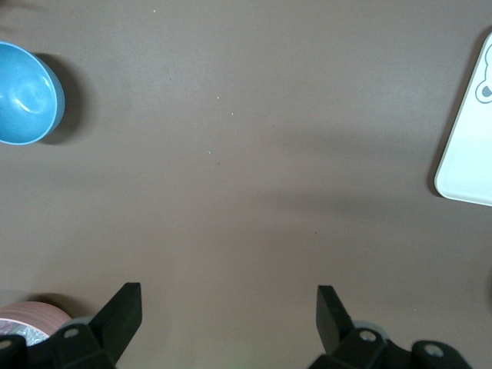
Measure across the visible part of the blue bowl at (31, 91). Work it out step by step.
Real span ~ 12.1 cm
Edge pixels: (32, 54), (32, 142)
Span in pixels = 142 - 54 = 88 px
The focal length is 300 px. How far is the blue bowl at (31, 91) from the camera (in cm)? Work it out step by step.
Distance from the camera = focal length * real span / span in pixels = 300 * 12.1 / 88 = 41.2 cm
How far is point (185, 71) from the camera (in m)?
0.45
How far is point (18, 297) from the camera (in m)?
0.56
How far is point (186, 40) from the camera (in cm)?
43.6
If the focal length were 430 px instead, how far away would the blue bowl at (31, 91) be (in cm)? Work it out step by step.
Distance from the camera = focal length * real span / span in pixels = 430 * 12.1 / 88 = 59.1 cm
